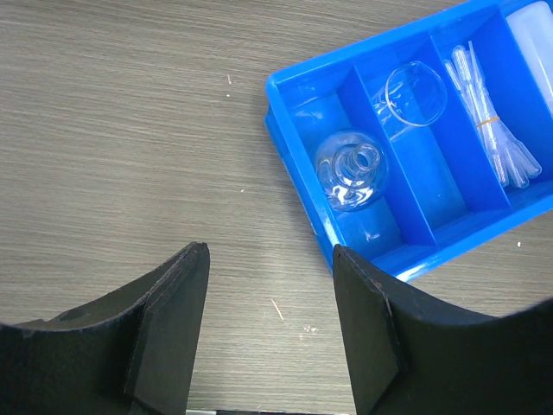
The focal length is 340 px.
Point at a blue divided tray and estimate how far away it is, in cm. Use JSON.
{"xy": [444, 205], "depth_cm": 36.8}
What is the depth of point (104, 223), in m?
0.330
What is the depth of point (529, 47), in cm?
33.5
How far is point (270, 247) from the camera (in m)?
0.346
